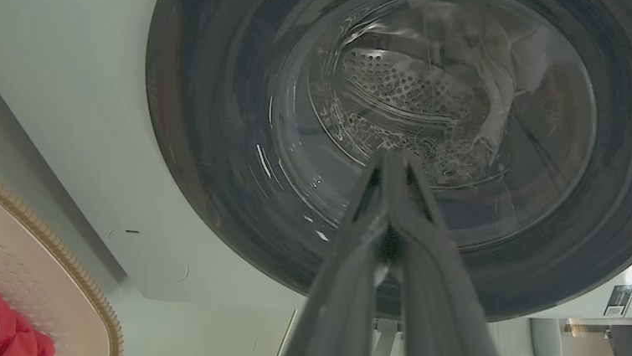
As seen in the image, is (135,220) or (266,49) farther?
(135,220)

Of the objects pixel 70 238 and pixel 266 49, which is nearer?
pixel 266 49

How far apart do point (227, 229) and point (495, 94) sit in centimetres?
32.6

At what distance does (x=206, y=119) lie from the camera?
0.406 m

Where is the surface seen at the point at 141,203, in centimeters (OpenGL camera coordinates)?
(-21.2, -3.0, -54.7)

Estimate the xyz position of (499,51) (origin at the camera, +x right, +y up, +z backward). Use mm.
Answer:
(167, 115, -343)

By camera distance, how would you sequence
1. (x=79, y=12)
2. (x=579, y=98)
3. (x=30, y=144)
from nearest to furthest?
(x=579, y=98) < (x=79, y=12) < (x=30, y=144)

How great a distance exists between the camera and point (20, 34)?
44.2 centimetres

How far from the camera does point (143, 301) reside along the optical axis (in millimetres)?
785

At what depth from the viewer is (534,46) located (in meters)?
0.315

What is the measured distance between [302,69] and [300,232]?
0.190 m

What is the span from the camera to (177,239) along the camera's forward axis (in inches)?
22.58

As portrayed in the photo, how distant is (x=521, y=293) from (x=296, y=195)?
28.0 centimetres

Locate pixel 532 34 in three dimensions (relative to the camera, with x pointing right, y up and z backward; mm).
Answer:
(180, 120, -308)

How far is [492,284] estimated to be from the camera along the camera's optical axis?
452 mm

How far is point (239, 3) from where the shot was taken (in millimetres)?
335

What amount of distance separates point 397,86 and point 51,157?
1.402 feet

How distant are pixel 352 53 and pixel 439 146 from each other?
0.460 feet

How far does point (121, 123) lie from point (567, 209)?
48.0 cm

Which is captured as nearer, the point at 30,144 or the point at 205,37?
the point at 205,37

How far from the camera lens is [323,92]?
1.394 ft

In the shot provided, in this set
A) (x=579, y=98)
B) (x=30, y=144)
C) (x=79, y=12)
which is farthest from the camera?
(x=30, y=144)

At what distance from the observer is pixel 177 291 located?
0.655 m
